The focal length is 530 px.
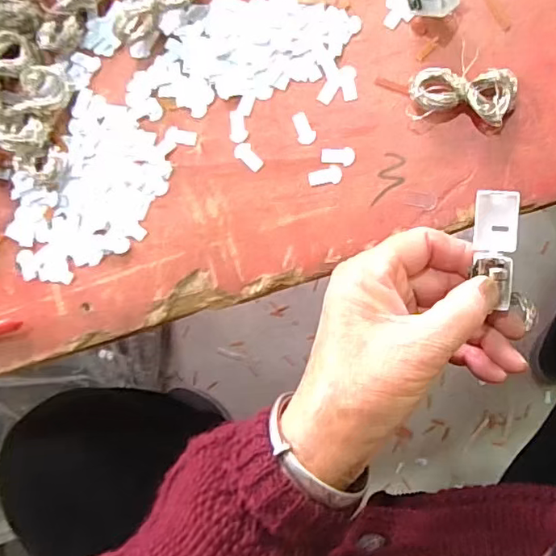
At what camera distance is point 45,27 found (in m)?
0.345

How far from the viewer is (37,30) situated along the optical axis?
0.345 metres

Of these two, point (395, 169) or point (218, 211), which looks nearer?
point (395, 169)

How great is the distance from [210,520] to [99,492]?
26.5 centimetres

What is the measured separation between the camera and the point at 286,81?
300 mm

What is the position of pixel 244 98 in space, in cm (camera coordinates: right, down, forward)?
(-1.3, -9.7, 30.6)

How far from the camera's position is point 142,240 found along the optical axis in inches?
12.49

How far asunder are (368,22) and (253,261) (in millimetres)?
143

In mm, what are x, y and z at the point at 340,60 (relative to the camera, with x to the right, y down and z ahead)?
(38, -116, 291)

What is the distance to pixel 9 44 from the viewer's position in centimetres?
34.4

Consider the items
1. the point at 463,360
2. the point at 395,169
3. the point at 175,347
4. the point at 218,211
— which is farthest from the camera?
the point at 175,347

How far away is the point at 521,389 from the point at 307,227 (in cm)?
59.7

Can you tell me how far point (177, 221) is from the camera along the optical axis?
1.024 feet

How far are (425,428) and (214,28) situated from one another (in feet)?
2.080

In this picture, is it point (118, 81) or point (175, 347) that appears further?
point (175, 347)

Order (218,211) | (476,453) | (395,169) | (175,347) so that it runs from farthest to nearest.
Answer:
(175,347) → (476,453) → (218,211) → (395,169)

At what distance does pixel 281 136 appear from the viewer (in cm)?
29.8

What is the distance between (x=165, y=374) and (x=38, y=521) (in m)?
0.485

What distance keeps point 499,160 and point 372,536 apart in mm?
231

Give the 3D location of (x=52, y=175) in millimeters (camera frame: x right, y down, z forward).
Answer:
(-117, -55, 333)

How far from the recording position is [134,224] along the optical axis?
0.319 m

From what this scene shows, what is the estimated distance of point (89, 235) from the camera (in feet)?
1.071
